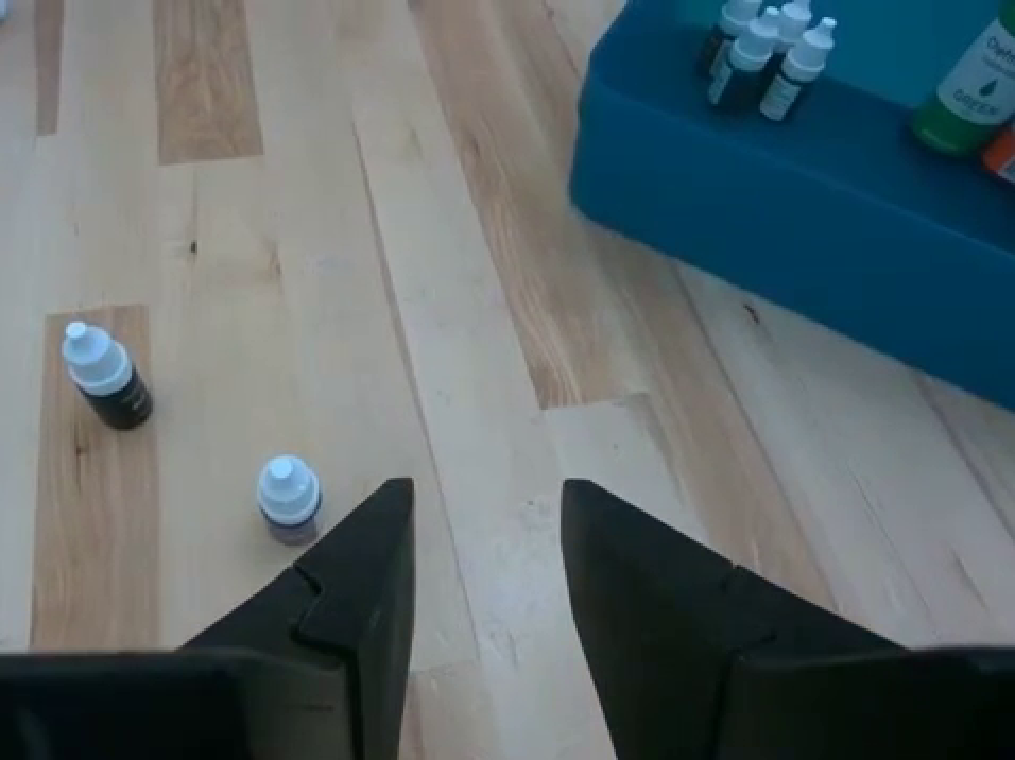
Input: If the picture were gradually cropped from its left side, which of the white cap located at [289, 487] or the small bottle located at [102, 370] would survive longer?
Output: The white cap
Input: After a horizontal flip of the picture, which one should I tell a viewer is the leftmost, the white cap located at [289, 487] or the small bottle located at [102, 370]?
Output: The white cap
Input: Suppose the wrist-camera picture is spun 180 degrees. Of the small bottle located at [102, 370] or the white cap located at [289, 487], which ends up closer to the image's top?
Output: The white cap
